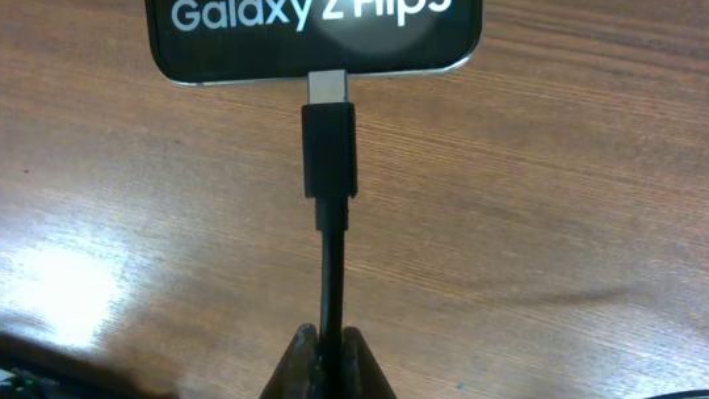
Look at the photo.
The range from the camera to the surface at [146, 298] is 34.8 centimetres.
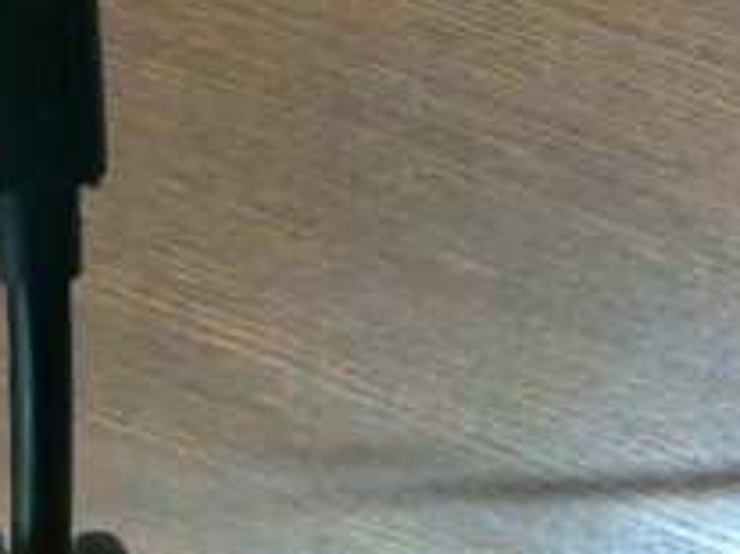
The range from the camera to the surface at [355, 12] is 27.8 centimetres.
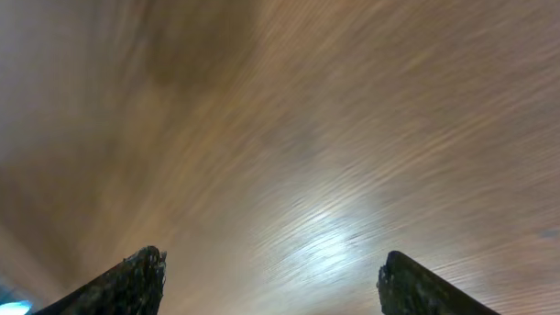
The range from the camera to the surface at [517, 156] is 13.0 centimetres.
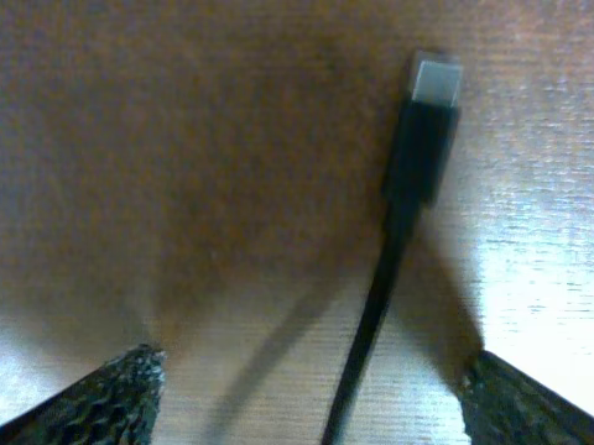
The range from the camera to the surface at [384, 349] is 9.4 centimetres.
